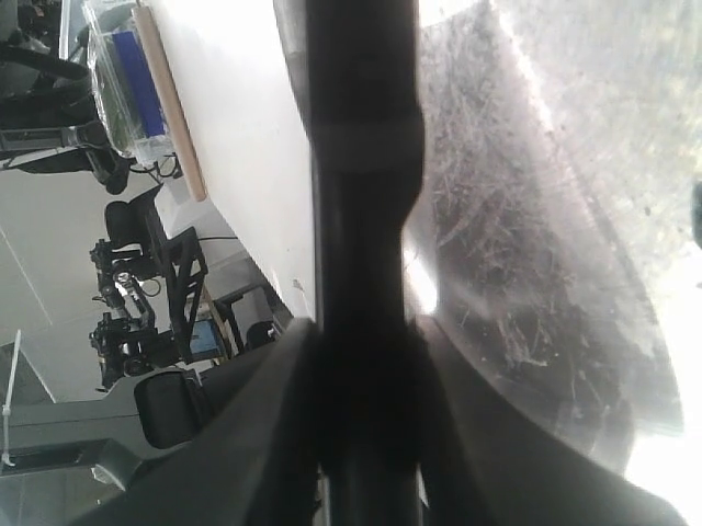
Input: If you measured straight from the spot at pixel (x=408, y=431) to the plate at (x=527, y=218) with a ruler, what would you get?
a: 54 millimeters b: 84 millimeters c: 22 millimeters d: 34 millimeters
Output: b
Input: Where along the depth axis is the spot at pixel (x=69, y=242), counting from the camera?
a: 15037 millimeters b: 7565 millimeters c: 1915 millimeters d: 3806 millimeters
Output: d
Input: Next: the plate at (x=527, y=218) or the spot at pixel (x=408, y=431), which is closer to the camera?
a: the plate at (x=527, y=218) b: the spot at pixel (x=408, y=431)
Output: b
